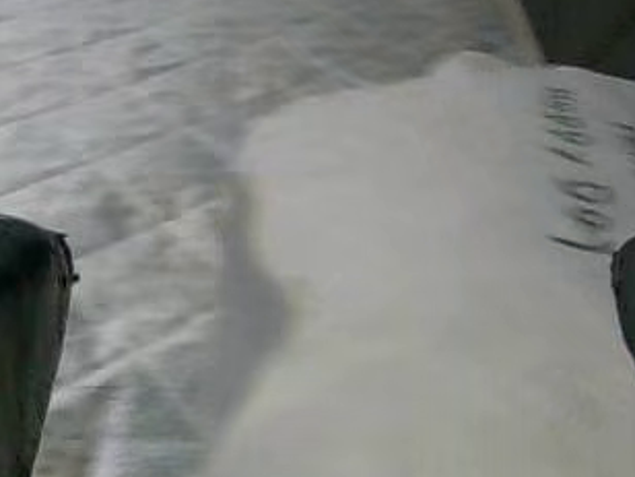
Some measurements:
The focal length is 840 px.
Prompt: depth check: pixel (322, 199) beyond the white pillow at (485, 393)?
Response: Yes.

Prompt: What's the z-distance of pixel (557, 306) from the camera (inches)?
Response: 14.2 inches.

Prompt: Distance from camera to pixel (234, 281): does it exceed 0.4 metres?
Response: Yes.

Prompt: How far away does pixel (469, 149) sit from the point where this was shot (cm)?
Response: 45.9 centimetres.

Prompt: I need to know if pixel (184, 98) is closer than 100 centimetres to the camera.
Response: Yes.

